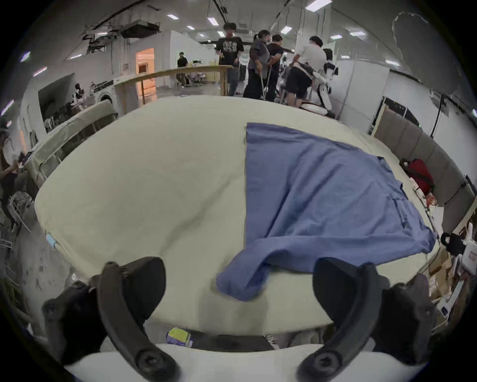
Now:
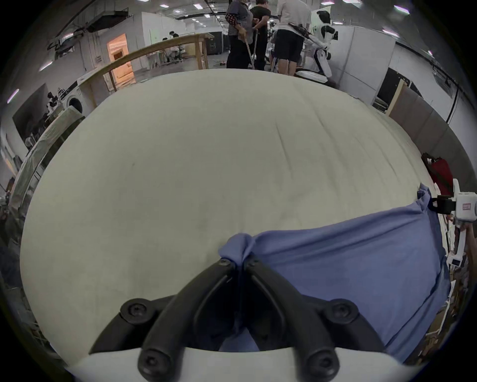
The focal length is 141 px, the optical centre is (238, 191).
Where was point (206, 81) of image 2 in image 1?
[235, 104]
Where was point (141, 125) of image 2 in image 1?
[203, 117]
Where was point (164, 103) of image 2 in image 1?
[213, 110]
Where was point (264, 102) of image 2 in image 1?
[270, 117]
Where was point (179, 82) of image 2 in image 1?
[216, 101]
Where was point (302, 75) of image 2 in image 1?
[306, 108]
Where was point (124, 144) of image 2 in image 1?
[196, 122]
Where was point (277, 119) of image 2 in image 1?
[276, 124]
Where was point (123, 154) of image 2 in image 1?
[197, 125]
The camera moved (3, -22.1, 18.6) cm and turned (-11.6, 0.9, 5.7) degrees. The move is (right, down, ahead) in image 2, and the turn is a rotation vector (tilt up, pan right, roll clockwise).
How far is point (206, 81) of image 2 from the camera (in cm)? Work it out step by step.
Match in image 1: (235, 104)
Lens distortion: too large to triangulate
Estimated depth ≈ 38.6 cm
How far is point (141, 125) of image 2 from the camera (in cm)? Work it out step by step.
Match in image 1: (203, 117)
Lens distortion: too large to triangulate
Estimated depth ≈ 23.1 cm
